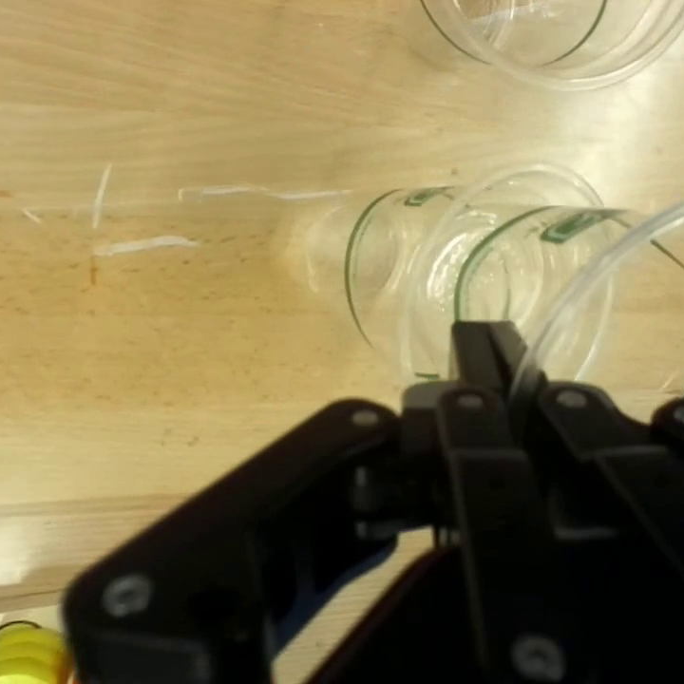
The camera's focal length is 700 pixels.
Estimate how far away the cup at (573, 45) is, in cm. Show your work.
Actual size ≈ 12.6 cm
Edges: (412, 45), (669, 45)
Apparent size = 669 − 412 = 257 px
Depth = focal length × actual size / apparent size = 700 × 12.6 / 257 = 34.3 cm
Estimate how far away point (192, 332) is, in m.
0.319
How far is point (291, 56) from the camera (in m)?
0.301
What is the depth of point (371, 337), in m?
0.336
